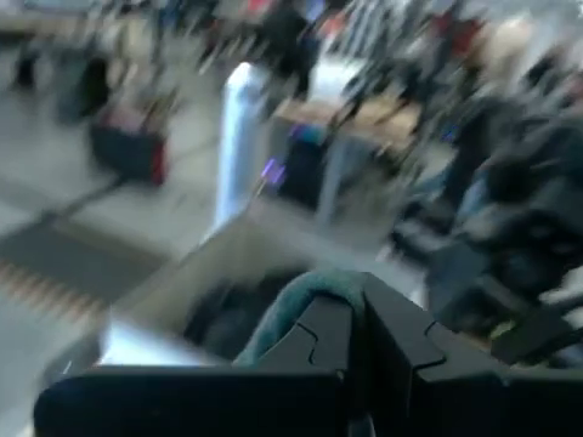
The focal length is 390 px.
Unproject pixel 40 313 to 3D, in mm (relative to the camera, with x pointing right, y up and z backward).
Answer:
(-1134, -434, -1847)

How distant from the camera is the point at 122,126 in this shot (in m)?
2.842

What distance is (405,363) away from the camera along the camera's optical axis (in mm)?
63

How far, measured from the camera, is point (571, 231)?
240 millimetres

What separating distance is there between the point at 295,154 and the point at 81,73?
2.087 metres

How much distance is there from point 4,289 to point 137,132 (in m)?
1.300

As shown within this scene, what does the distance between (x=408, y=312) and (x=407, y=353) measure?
0.56 inches

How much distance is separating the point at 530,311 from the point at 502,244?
0.049 m

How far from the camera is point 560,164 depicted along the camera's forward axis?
28.1 cm

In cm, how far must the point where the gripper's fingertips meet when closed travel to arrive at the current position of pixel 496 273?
20.5

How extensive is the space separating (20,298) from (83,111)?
2234 mm

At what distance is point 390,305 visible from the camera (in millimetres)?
80

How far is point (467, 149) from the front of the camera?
61.3 cm

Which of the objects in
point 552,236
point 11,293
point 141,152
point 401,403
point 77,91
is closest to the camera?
point 401,403

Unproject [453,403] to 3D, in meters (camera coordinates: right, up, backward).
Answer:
(0.020, -0.023, -0.047)

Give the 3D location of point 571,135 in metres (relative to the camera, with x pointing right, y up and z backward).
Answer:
(0.207, 0.062, -0.275)

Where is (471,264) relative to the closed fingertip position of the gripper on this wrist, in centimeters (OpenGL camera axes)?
(10.9, -1.2, -15.9)

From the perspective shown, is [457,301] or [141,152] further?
[141,152]

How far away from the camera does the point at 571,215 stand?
0.242 meters

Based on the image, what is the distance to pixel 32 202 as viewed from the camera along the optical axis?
2.600 metres

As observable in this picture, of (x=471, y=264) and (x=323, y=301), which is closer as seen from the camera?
(x=323, y=301)

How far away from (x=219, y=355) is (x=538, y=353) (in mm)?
332

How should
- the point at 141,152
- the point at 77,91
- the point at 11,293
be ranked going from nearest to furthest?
the point at 11,293 < the point at 141,152 < the point at 77,91

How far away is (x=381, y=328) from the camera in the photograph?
2.98 inches

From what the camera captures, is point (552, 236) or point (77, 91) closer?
point (552, 236)

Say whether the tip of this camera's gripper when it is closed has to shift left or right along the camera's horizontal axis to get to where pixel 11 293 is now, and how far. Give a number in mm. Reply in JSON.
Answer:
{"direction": "left", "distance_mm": 1331}

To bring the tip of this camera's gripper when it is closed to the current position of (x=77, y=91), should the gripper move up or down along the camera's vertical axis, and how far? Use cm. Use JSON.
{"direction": "up", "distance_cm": 112.8}
